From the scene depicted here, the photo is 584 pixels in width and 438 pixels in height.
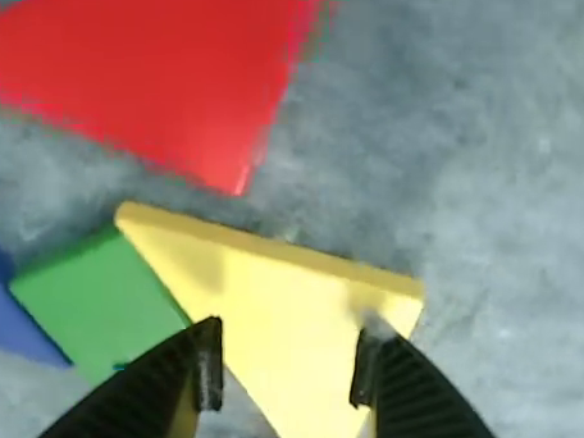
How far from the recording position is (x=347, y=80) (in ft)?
0.380

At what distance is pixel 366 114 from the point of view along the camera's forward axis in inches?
4.68

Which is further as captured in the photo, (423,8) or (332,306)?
(332,306)

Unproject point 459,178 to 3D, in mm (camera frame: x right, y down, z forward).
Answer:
(35, -8, 124)

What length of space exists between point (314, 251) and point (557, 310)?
0.191 feet

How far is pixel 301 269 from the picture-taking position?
0.419ft

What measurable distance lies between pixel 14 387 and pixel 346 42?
0.133 meters

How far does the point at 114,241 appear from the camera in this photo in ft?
0.418

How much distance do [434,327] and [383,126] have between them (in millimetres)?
53

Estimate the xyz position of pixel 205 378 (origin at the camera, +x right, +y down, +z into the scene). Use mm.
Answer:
(-17, 32, 113)

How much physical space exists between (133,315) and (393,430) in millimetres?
71

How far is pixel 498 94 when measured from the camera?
0.379 feet

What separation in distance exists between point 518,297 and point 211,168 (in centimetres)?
7.7

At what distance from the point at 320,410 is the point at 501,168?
74 millimetres

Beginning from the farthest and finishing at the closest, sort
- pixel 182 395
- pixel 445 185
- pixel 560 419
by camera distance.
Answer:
1. pixel 560 419
2. pixel 445 185
3. pixel 182 395

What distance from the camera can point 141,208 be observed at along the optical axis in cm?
13.0

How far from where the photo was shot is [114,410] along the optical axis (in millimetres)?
92

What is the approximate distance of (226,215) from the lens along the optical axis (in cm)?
13.2

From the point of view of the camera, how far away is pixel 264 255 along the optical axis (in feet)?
0.419

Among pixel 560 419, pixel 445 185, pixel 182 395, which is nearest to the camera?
pixel 182 395

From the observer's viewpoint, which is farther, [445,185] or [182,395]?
[445,185]

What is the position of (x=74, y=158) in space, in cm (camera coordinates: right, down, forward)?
(-4.9, -1.4, 12.8)

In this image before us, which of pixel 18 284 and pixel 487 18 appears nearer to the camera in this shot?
pixel 487 18
